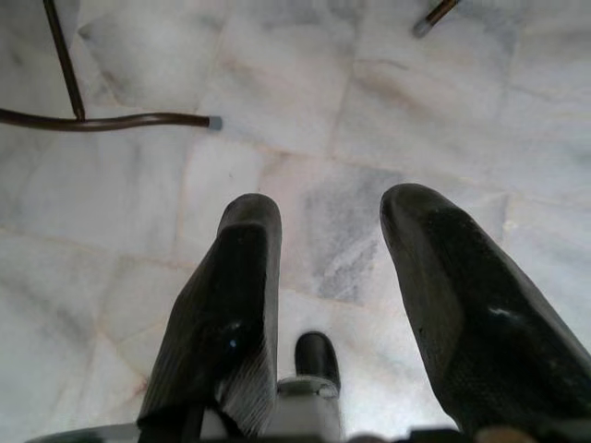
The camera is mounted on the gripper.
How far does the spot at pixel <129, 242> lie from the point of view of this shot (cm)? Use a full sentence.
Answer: Looking through the camera, the spot at pixel <129, 242> is about 73.4 cm away.
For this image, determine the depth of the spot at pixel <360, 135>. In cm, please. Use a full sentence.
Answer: Along the camera's viewing axis, the spot at pixel <360, 135> is 70.7 cm out.
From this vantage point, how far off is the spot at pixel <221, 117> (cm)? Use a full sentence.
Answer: Measured from the camera, the spot at pixel <221, 117> is 75.5 cm away.
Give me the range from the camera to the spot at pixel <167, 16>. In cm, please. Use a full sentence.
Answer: The distance between the camera and the spot at pixel <167, 16> comes out to 83.7 cm.
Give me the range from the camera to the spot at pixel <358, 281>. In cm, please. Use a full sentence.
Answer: The distance from the camera to the spot at pixel <358, 281> is 66.1 cm.
